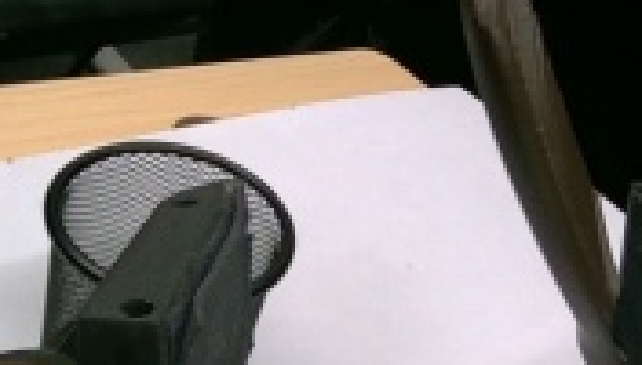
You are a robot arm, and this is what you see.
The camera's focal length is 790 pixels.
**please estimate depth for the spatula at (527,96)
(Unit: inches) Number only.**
4.7

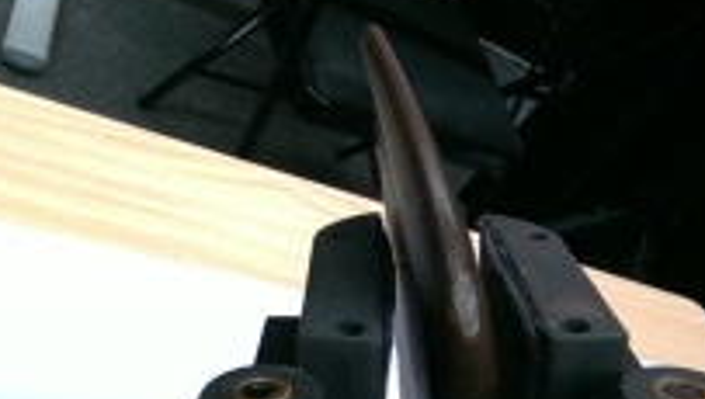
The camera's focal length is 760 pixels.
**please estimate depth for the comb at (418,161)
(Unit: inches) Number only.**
3.6

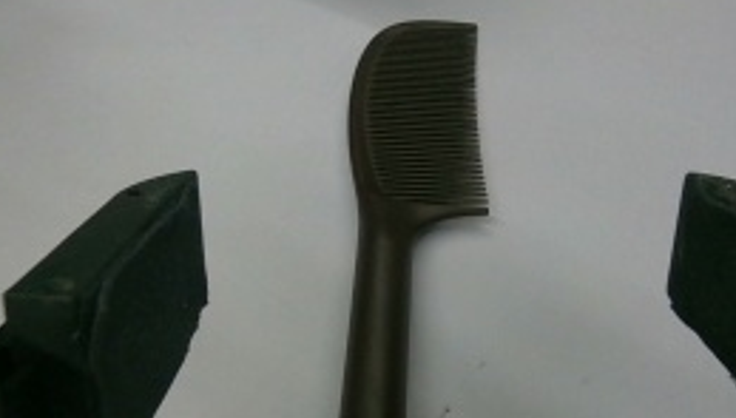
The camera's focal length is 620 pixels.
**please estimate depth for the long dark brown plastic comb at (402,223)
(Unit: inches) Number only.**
8.3

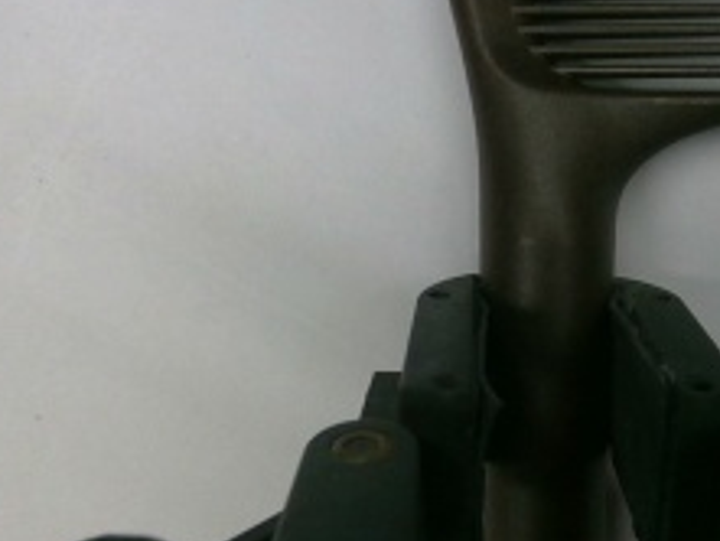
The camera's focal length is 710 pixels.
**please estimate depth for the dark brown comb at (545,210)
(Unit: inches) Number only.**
3.1

